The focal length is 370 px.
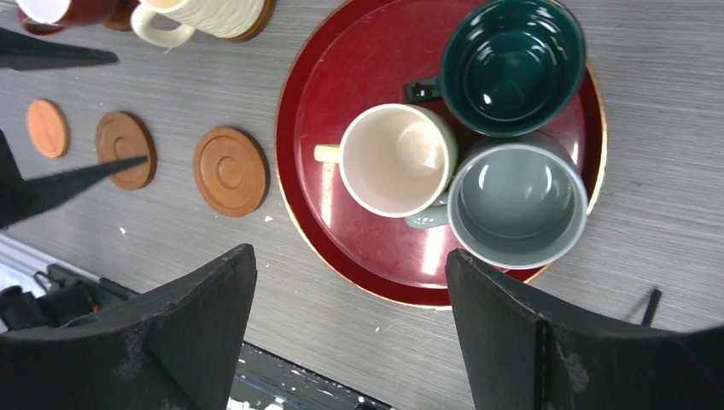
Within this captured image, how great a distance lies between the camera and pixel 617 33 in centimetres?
28.1

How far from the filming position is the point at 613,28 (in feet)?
0.92

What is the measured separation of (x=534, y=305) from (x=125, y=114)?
1.833 ft

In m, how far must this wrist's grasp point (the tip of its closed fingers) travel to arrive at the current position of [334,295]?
0.31

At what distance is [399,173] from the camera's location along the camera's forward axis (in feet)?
1.02

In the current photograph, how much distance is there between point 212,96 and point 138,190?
201 millimetres

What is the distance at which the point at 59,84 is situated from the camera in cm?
54.3

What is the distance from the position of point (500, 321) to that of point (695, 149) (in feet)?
0.98

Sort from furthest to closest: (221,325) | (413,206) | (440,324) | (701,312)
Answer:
1. (440,324)
2. (701,312)
3. (413,206)
4. (221,325)

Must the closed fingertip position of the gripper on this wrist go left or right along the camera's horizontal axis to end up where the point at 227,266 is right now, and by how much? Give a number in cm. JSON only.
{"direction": "left", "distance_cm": 3.9}

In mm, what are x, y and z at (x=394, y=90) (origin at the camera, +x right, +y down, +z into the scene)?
(35, -115, 356)

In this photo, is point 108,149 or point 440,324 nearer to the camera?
point 440,324

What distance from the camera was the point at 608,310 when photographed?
0.33m

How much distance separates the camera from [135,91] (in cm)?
48.8

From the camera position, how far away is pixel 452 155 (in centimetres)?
26.4

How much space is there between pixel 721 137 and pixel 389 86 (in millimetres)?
263

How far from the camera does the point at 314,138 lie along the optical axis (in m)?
0.40

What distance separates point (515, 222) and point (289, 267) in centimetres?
26.7

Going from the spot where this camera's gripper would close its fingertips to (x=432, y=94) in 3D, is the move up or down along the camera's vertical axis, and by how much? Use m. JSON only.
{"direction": "up", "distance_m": 0.104}

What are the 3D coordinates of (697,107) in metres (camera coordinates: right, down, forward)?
(0.254, -0.077, 0.274)

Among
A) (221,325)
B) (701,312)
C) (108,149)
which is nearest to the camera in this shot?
(221,325)

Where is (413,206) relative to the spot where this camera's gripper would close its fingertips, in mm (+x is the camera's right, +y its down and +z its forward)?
(44, -20, 121)

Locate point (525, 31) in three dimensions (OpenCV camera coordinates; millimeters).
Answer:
(131, -139, 285)

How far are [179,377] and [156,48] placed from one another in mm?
488

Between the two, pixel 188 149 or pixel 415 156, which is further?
pixel 188 149

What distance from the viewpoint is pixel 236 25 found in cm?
37.0
